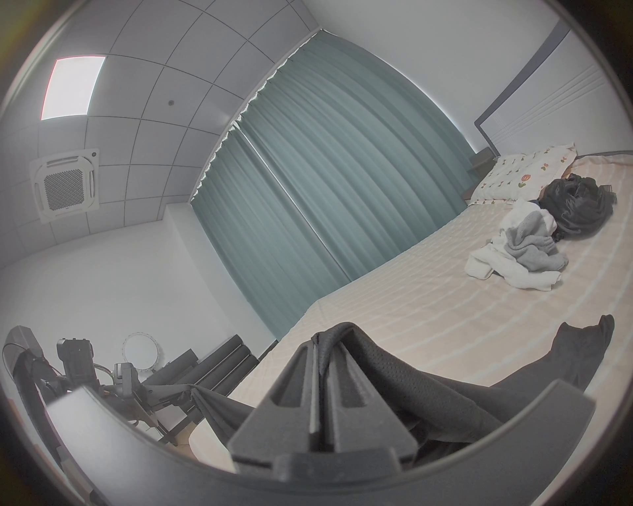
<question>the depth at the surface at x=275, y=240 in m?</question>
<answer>2.05</answer>
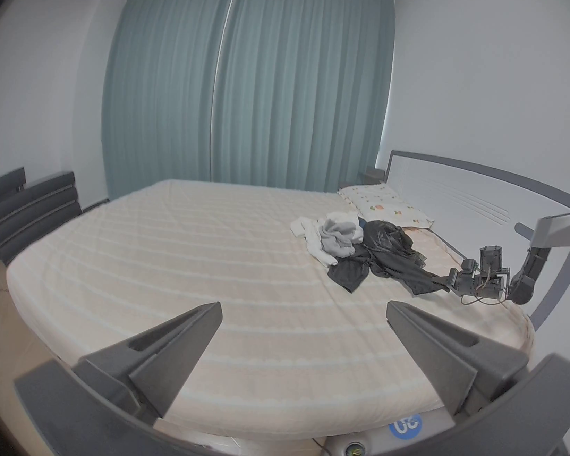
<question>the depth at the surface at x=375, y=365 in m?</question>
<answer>0.29</answer>
